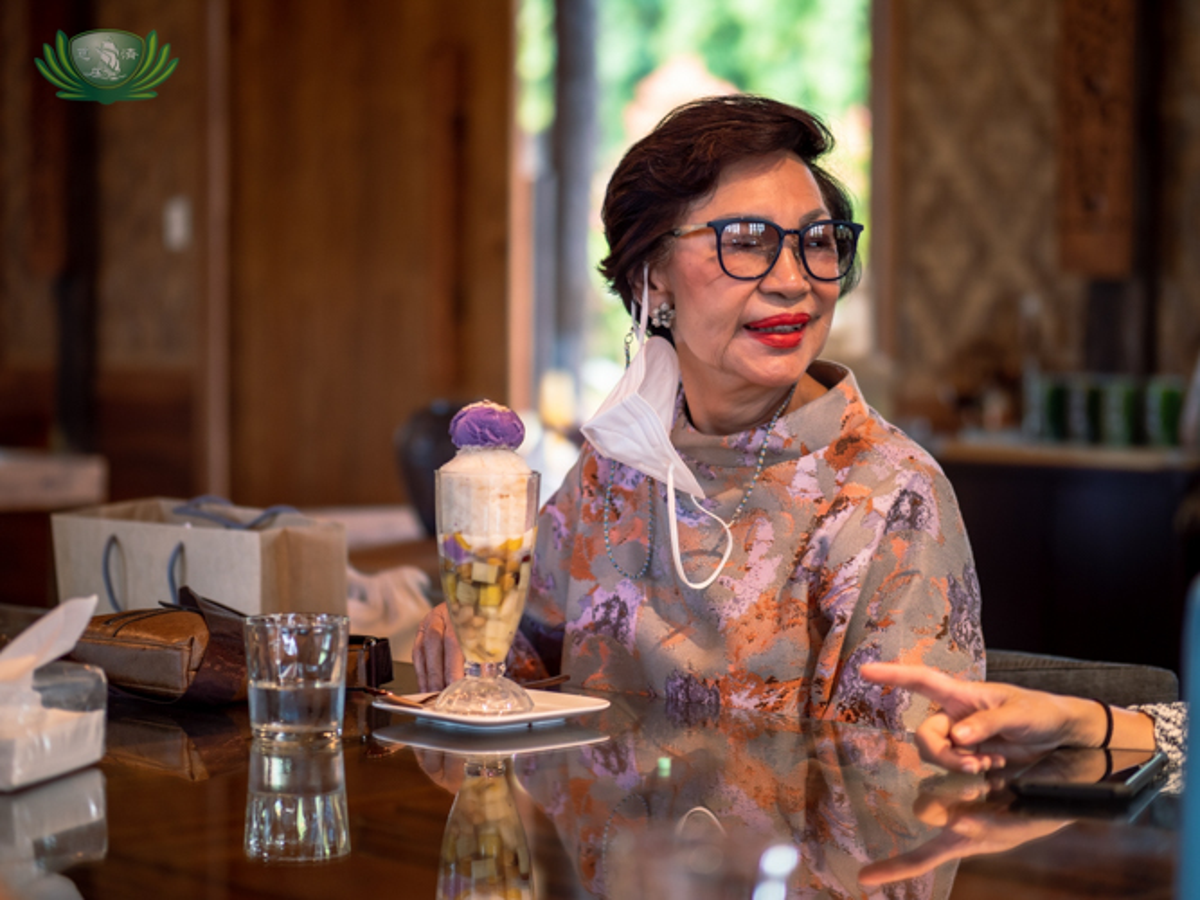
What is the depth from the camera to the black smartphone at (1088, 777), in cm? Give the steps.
Edges: (1019, 774), (1156, 774)
True size parallel to the image plane ≈ 9.9 cm
Size in the image = 1156 - 1019 = 137 px
Focal length ≈ 2790 px
Distance = focal length * true size / size in the image = 2790 * 9.9 / 137 = 201.6 cm
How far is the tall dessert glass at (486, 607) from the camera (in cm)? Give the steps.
Edges: (489, 483), (483, 714)
True size parallel to the image plane ≈ 18.1 cm
Size in the image = sqrt((489 - 483)^2 + (714 - 483)^2) = 231 px
Distance = focal length * true size / size in the image = 2790 * 18.1 / 231 = 218.6 cm
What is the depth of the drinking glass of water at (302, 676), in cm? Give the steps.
Edges: (292, 613), (292, 740)
True size parallel to the image plane ≈ 9.9 cm
Size in the image = 740 - 613 = 127 px
Distance = focal length * true size / size in the image = 2790 * 9.9 / 127 = 217.5 cm
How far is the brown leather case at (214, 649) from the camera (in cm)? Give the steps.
Edges: (91, 619), (379, 685)
True size parallel to the image plane ≈ 24.7 cm
Size in the image = sqrt((379 - 91)^2 + (685 - 619)^2) = 295 px
Distance = focal length * true size / size in the image = 2790 * 24.7 / 295 = 233.6 cm
